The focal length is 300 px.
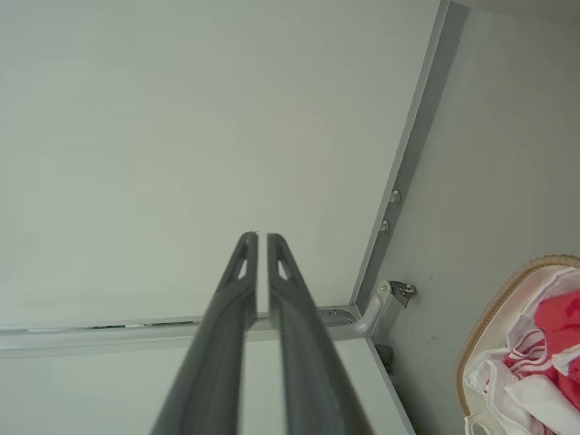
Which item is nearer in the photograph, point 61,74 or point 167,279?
point 61,74

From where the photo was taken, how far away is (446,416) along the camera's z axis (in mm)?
701

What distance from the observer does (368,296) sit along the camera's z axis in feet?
3.428

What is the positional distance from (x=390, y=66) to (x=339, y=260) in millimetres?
514

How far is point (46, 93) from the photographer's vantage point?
0.495 meters

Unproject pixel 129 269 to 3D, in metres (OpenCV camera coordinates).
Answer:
(-0.429, 0.140, 0.747)

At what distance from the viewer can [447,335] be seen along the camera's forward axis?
70.0cm

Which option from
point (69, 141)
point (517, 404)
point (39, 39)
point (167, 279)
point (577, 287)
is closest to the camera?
point (577, 287)

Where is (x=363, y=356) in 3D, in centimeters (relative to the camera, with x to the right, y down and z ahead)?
(19.9, 38.0, 84.0)

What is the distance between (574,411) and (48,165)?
916 millimetres

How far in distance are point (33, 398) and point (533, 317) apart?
38.58 inches

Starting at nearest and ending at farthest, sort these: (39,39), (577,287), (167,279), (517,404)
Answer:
(577,287) → (517,404) → (39,39) → (167,279)

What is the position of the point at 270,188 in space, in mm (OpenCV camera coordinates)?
(-48, -70, 718)

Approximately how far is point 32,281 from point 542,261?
1020mm

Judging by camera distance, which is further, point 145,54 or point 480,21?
point 480,21

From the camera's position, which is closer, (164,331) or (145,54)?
(145,54)

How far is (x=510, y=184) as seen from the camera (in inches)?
21.52

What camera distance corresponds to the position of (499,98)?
55.9 cm

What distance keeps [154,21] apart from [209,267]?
585 millimetres

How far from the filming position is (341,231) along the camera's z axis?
837 mm

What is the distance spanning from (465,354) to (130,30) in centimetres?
75.2

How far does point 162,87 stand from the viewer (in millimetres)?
547

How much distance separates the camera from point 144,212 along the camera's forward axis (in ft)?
2.215
